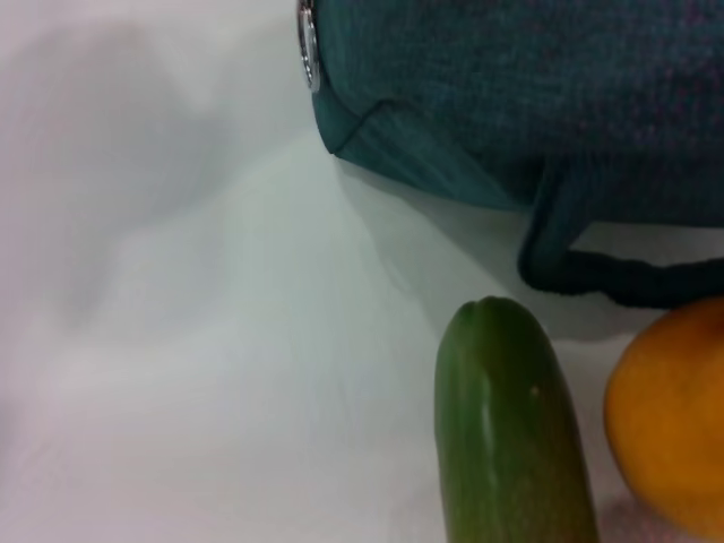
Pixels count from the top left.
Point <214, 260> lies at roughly 258 millimeters from the camera.
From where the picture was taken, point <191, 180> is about 276 millimeters away.
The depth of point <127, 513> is 216 millimeters.
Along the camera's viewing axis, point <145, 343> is 243 millimeters out.
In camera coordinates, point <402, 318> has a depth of 245 millimeters.
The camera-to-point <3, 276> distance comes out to 258 millimeters.
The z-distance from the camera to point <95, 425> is 230 millimeters.
